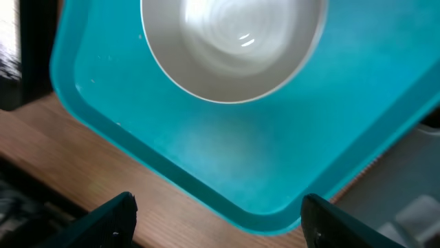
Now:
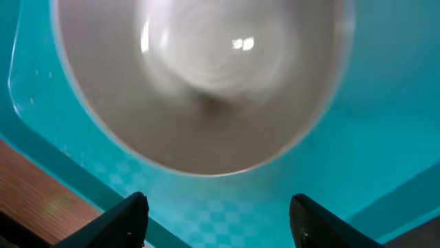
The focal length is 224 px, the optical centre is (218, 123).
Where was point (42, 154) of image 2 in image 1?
[99, 124]
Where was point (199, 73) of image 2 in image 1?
[223, 41]
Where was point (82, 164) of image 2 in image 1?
[130, 131]
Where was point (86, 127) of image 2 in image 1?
[135, 98]
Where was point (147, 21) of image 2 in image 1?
[185, 7]
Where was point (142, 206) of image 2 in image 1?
on the gripper
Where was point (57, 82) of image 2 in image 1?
[113, 64]
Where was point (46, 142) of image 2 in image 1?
[101, 115]
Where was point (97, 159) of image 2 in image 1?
[143, 125]
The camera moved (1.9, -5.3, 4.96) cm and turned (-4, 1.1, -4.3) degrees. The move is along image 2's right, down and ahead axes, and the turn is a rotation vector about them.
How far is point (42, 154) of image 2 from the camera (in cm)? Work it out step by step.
Same point in image 1: (99, 124)
Lens distortion: small
With the camera's turn undone = (99, 124) rotated by (4, -1.1, 4.3) degrees = (94, 99)
Shift in y = 99 - 154 = -55 px
Pixels from centre = 99 - 123 = -24 px
Depth = (focal length * move down - pixels from centre * move ahead) / shift = (224 * (-5.3) - (-24) * 4.96) / (-55) = (-1187.2 - (-119.04)) / (-55) = -1068.16 / (-55) = 19.4 cm
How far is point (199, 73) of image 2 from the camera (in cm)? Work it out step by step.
Same point in image 1: (223, 41)
Lens distortion: small
With the camera's turn undone = (223, 41) rotated by (4, -1.1, 4.3) degrees = (226, 23)
Shift in y = 23 - 73 = -50 px
Pixels from centre = 23 - 123 = -100 px
Depth = (focal length * move down - pixels from centre * move ahead) / shift = (224 * (-5.3) - (-100) * 4.96) / (-50) = (-1187.2 - (-496)) / (-50) = -691.2 / (-50) = 13.8 cm
